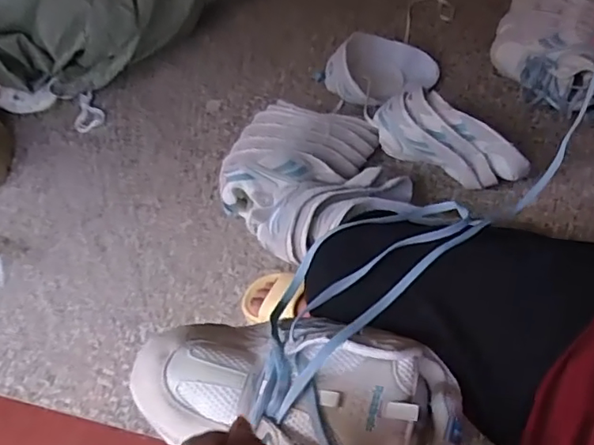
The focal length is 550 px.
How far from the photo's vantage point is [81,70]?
1242 mm

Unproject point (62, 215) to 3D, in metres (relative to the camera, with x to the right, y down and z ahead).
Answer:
(-0.403, -0.010, 1.155)

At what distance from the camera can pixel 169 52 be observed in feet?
4.201

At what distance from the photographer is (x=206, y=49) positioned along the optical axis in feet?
4.231

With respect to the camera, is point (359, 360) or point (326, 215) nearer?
point (359, 360)

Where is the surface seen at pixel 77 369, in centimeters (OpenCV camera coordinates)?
(-32.8, 23.6, 98.4)

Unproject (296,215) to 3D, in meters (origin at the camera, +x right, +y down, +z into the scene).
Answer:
(0.009, -0.010, 0.860)

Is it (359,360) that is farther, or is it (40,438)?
(40,438)

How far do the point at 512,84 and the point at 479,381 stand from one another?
795mm

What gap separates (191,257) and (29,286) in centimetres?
27.3

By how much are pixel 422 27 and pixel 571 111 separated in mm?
383

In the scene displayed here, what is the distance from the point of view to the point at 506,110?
1.029 meters

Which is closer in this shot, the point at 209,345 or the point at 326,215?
the point at 209,345

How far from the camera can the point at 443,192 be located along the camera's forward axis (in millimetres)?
981

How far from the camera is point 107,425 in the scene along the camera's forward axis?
0.923m

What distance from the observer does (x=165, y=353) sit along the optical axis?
1.366 feet

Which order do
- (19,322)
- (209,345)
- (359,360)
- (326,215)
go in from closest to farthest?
1. (359,360)
2. (209,345)
3. (326,215)
4. (19,322)

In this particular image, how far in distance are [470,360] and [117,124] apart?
1.003 m

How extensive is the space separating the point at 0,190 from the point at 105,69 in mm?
301

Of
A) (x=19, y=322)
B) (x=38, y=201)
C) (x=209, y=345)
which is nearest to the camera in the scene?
(x=209, y=345)

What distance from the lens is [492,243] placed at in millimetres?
435

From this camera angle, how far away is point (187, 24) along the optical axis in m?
1.251

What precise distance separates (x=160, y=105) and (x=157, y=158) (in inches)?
5.28
